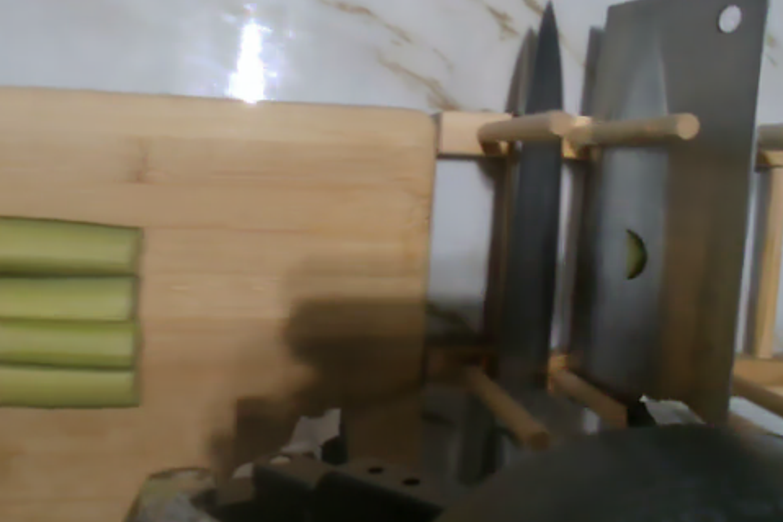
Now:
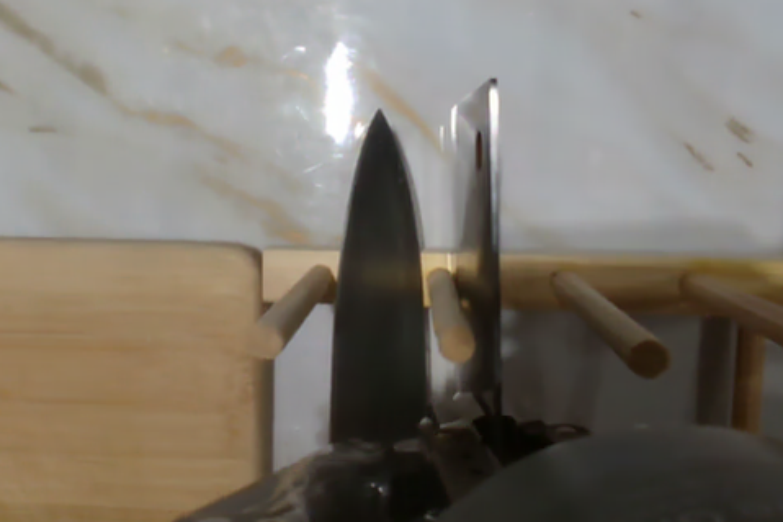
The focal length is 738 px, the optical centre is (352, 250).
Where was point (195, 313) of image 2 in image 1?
[387, 161]
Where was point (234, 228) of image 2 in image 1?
[404, 100]
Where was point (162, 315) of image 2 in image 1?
[361, 162]
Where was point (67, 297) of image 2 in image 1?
[284, 145]
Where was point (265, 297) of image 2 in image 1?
[443, 147]
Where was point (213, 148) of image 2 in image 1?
[390, 34]
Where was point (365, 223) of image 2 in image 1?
[537, 86]
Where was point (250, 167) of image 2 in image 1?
[419, 52]
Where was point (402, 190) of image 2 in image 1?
[558, 65]
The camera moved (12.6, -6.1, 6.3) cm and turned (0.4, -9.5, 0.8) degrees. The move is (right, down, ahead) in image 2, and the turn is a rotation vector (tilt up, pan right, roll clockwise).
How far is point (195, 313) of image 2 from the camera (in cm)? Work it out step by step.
Same point in image 1: (387, 161)
Lens distortion: small
Without the rotation = (387, 161) rotated by (-0.4, 9.5, -0.8) degrees = (510, 163)
Parallax in x = 510 − 195 = 315 px
Pixels from centre = 510 − 352 = 158 px
Depth = (focal length × move right − pixels from centre × move ahead) ÷ parallax = (738 × 12.6 − 158 × 6.3) ÷ 315 = (9298.8 − 995.4) ÷ 315 = 8303.4 ÷ 315 = 26.4 cm
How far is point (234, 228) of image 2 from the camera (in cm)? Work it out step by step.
Same point in image 1: (404, 100)
Lens distortion: small
Without the rotation = (404, 100) rotated by (-0.4, 9.5, -0.8) degrees = (527, 100)
Parallax in x = 527 − 234 = 293 px
Pixels from centre = 527 − 352 = 175 px
Depth = (focal length × move right − pixels from centre × move ahead) ÷ parallax = (738 × 12.6 − 175 × 6.3) ÷ 293 = (9298.8 − 1102.5) ÷ 293 = 8196.3 ÷ 293 = 28.0 cm
